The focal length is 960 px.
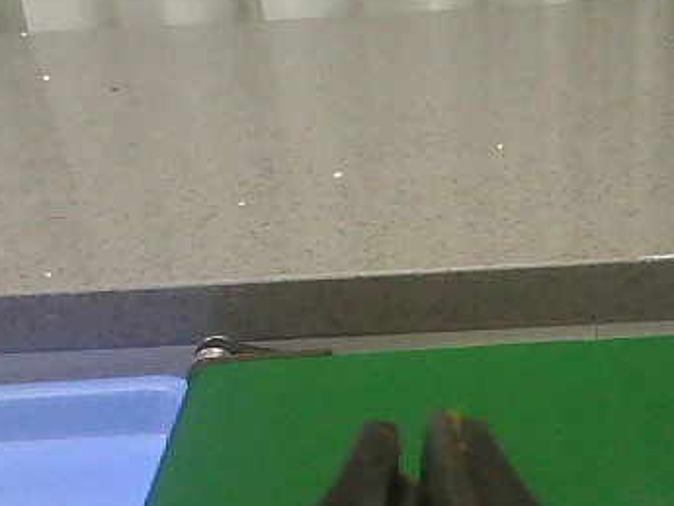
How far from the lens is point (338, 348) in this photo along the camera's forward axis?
0.578 m

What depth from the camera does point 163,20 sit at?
115.9 cm

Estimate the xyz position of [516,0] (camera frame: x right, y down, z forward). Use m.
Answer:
(0.212, -0.298, 1.126)

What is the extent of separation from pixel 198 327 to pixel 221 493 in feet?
0.515

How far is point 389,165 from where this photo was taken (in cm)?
70.1

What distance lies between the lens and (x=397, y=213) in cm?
62.3

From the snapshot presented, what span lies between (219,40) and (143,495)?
656 mm

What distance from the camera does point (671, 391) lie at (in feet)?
1.511

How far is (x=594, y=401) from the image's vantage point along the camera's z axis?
462 millimetres

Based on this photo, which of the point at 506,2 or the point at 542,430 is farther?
the point at 506,2

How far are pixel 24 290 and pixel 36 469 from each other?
0.344 feet

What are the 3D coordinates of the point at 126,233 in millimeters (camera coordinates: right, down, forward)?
(-136, -12, 640)

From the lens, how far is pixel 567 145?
70.1 centimetres

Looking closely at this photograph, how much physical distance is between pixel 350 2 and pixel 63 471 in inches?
28.59

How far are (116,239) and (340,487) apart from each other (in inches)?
21.86

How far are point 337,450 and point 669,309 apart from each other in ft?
0.734

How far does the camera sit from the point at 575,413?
0.455 metres

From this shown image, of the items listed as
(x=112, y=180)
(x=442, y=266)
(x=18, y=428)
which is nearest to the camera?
(x=442, y=266)

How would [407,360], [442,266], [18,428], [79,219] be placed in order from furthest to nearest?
[79,219] → [18,428] → [442,266] → [407,360]

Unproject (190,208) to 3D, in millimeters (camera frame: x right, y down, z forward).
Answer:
(-99, -30, 666)

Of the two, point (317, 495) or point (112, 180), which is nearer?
point (317, 495)

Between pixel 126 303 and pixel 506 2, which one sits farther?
pixel 506 2

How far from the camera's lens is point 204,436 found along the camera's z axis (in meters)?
0.477
